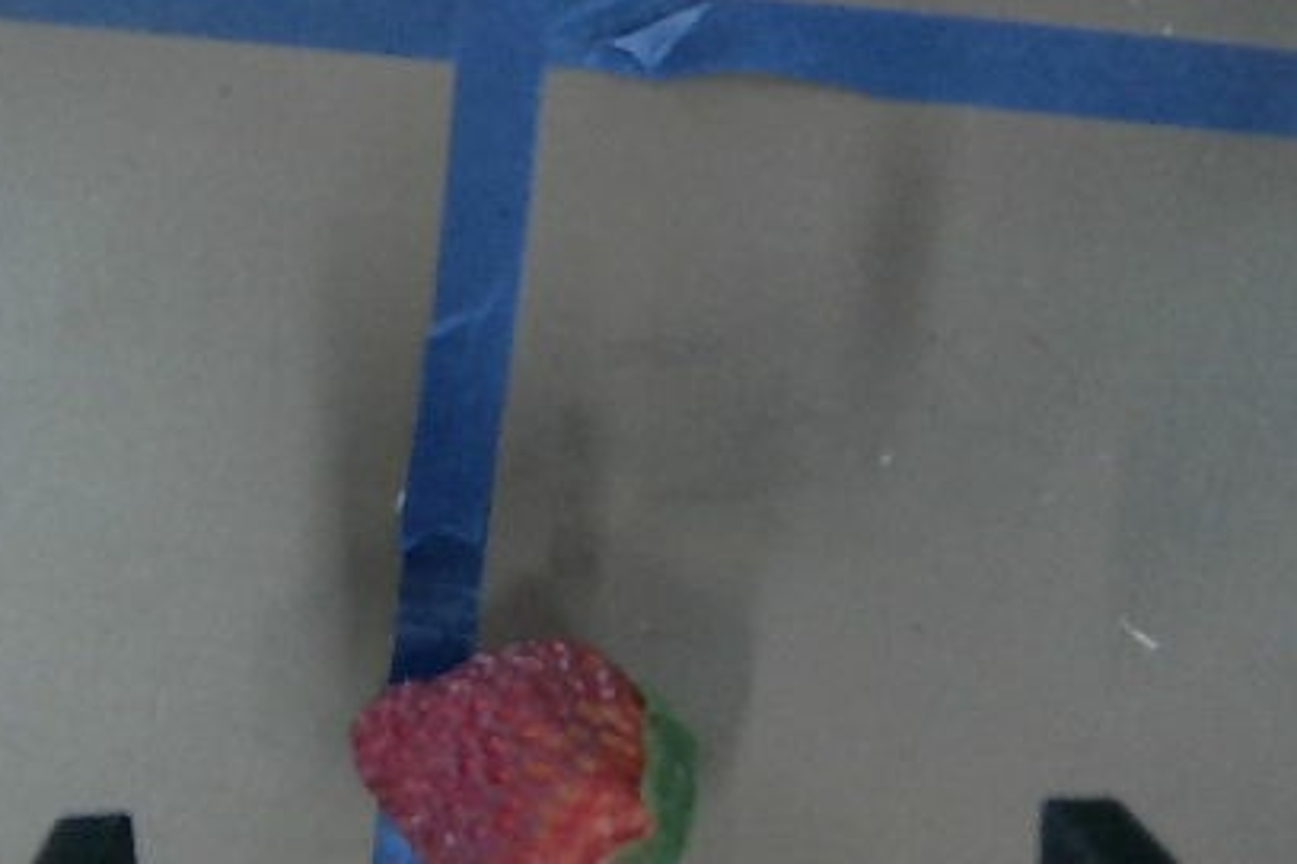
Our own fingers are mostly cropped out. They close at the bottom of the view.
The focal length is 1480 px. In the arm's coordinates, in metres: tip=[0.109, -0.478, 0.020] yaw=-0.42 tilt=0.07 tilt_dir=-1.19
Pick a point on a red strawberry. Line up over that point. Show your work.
Red strawberry: pixel (530, 773)
Spot straight below the gripper: (578, 840)
Offset right in the picture ≈ -0.005 m
Offset up in the picture ≈ 0.007 m
Picture right, in the arm's axes = (cos(yaw), sin(yaw)) = (cos(-0.42), sin(-0.42)) = (0.913, -0.408)
Picture up, in the arm's axes = (-sin(yaw), cos(yaw)) = (0.408, 0.913)
Move = offset right × picture right + offset up × picture up = -0.005 × (0.913, -0.408) + 0.007 × (0.408, 0.913) = (-0.002, 0.008) m
Target = tip + move = (0.109, -0.478) + (-0.002, 0.008) = (0.107, -0.470) m
Distance to move = √((-0.002)² + 0.008²) = 0.008 m
Already lined up (within 0.02 m)? 0.008 < 0.02, so yes
